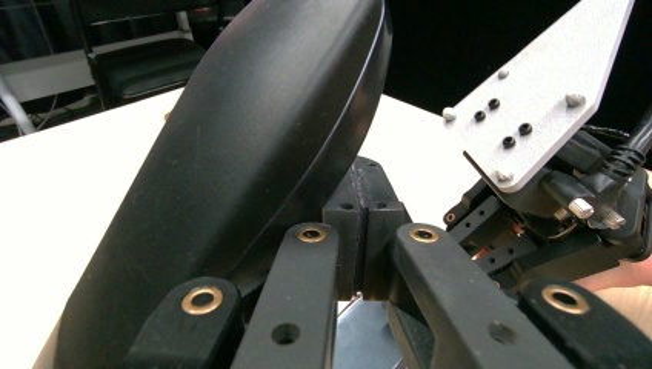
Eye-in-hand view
In the actual world, the spot at <494, 113> is how far from the spot at <100, 232> (cm)? Leave out the unit.
32
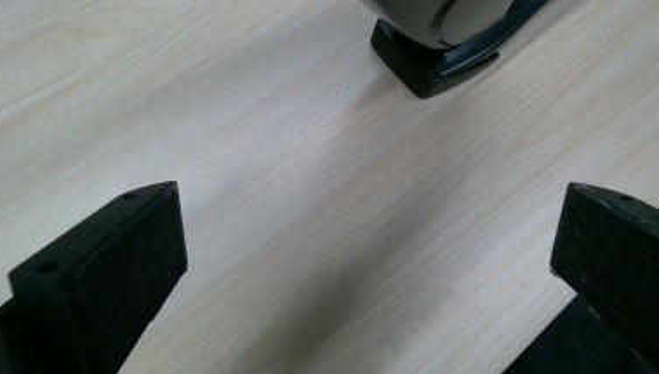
In the actual world, the spot at <282, 197> is how far from the spot at <546, 9> (cm)? Leave out the unit.
18
